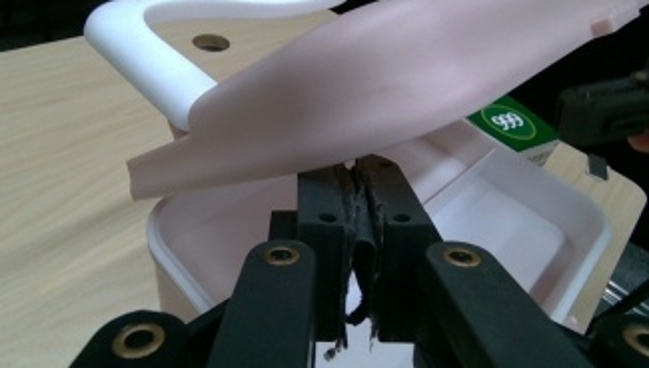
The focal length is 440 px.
7.1in: is the spot at x=370, y=225 farther than that from the camera? Answer: No
What depth would a depth sensor at the camera report for the spot at x=490, y=243? Answer: 10.8in
Say the depth of the spot at x=44, y=231. Answer: 12.5in
Work out whether the spot at x=44, y=331 or the spot at x=410, y=277 is the more distant one. Answer: The spot at x=44, y=331
how far is it the spot at x=400, y=317 to the spot at x=410, y=277 Answer: 0.3in
How far would I have to move to get from the spot at x=44, y=331 to the spot at x=370, y=225 in a straight line? Answer: 10.7in
Estimate the camera's range to the spot at x=472, y=281. Answer: 2.6in
